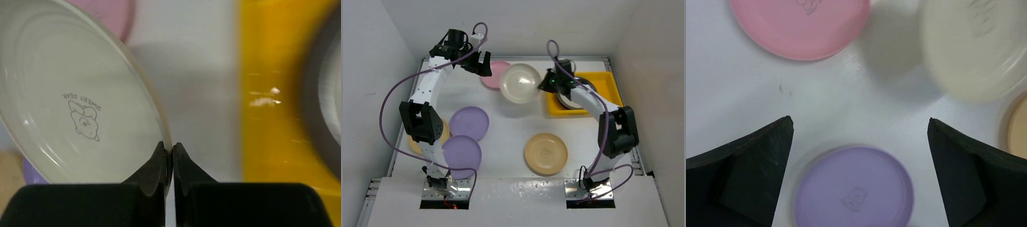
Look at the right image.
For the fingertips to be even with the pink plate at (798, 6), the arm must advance 23.9 cm.
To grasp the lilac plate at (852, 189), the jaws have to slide left.
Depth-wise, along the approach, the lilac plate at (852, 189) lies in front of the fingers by 4.0 cm.
